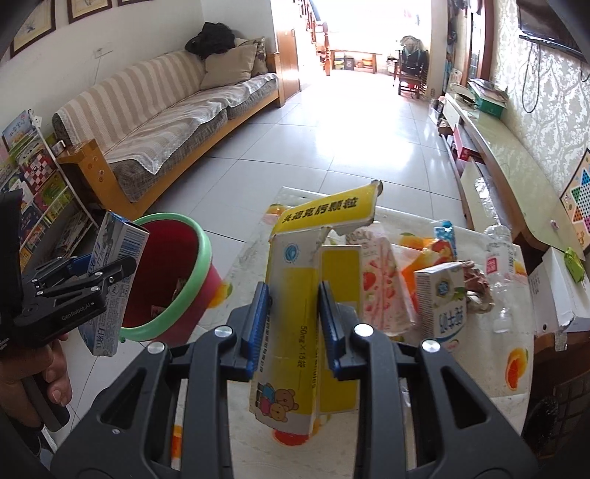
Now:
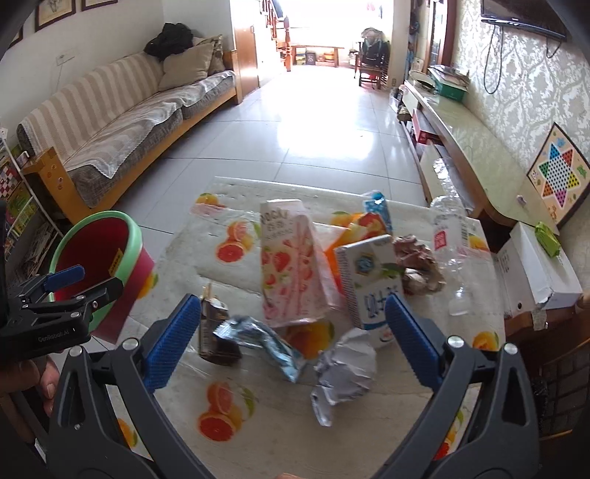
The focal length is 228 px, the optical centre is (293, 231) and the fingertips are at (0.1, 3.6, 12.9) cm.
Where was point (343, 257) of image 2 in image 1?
[426, 280]
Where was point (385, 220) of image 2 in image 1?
[452, 247]
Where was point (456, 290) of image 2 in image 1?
[500, 311]
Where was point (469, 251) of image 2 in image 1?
[513, 276]
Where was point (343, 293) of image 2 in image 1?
[418, 310]
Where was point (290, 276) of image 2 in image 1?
[375, 295]
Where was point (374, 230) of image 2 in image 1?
[445, 256]
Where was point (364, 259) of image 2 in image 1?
[442, 284]
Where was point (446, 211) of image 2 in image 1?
[496, 238]
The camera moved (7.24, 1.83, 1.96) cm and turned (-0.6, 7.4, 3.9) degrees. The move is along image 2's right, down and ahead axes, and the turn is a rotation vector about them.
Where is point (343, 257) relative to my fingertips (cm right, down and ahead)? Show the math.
Same point in image 1: (426, 280)
Lens distortion: too large to triangulate
Estimated depth: about 21.3 cm
Right of the camera = (x - centre x) * depth / focal length = (343 - 293) * 21.3 / 228 = 4.7 cm
Down from the camera = (y - centre y) * depth / focal length = (257 - 231) * 21.3 / 228 = 2.4 cm
Offset = (right, down, depth) - fingertips = (4.7, 2.4, 21.3) - (0.1, 3.6, 12.9) = (4.6, -1.2, 8.4) cm
Would closing now pinch that exact spot? no
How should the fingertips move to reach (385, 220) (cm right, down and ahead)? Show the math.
Same point in image 1: (452, 247)
Lens distortion: too large to triangulate
Estimated depth: about 25.8 cm
Right of the camera: about 11.0 cm
Down from the camera: about -1.3 cm
Offset = (right, down, depth) - fingertips = (11.0, -1.3, 25.8) - (0.1, 3.6, 12.9) = (10.9, -4.9, 12.9) cm
Would closing now pinch that exact spot? no
